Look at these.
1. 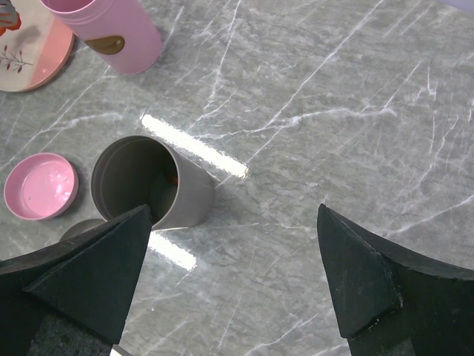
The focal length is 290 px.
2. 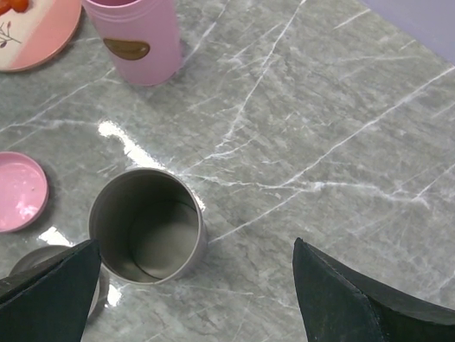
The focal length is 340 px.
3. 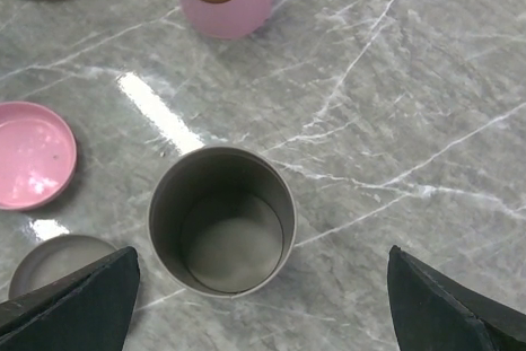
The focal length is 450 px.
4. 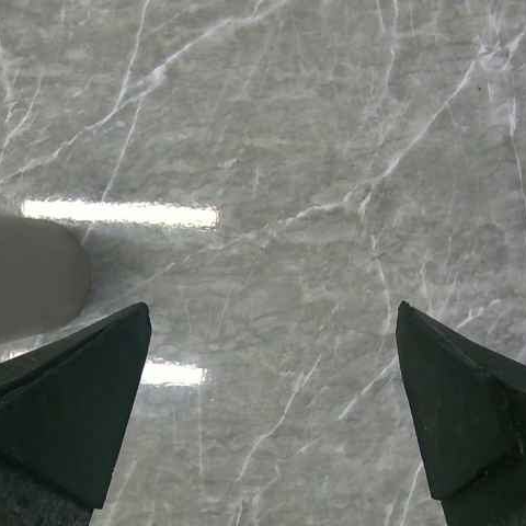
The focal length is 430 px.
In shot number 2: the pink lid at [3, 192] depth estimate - 46.6 centimeters.
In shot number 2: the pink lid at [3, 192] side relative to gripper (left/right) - Left.
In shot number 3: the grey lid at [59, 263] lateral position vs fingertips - Left 20.8 centimeters.
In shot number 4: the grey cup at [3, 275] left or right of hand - Left.
